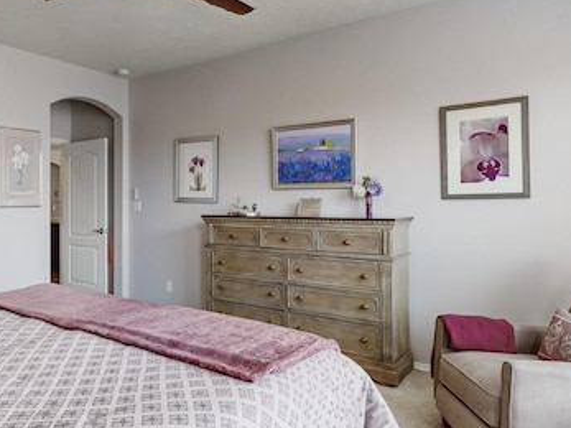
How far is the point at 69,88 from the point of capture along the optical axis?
4412 millimetres

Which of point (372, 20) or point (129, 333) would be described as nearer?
point (129, 333)

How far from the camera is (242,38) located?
157 inches

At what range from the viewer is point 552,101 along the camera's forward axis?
3292 mm

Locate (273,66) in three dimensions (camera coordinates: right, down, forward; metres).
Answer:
(-0.14, -1.36, 4.22)

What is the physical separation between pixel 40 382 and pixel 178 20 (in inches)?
117

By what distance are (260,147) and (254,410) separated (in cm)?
323

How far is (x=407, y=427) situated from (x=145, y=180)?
11.6 ft

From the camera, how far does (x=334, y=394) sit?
1671 mm

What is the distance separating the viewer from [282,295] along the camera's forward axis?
3.66 metres

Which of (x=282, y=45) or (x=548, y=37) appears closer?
(x=548, y=37)

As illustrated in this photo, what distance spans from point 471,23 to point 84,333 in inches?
128

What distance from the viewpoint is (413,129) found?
12.1 feet

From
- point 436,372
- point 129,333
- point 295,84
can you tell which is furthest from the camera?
point 295,84

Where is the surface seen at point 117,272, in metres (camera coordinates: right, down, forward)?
(-1.96, 0.68, 5.02)

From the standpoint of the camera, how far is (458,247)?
359 centimetres

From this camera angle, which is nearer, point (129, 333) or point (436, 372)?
point (129, 333)

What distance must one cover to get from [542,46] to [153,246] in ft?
12.5

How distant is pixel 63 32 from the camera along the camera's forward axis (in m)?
3.54

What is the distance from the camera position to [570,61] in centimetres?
324

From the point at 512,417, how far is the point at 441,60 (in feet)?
8.03

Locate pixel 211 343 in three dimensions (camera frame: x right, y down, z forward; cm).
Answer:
(-29, 49, 171)

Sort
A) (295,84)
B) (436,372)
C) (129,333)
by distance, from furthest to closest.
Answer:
(295,84), (436,372), (129,333)
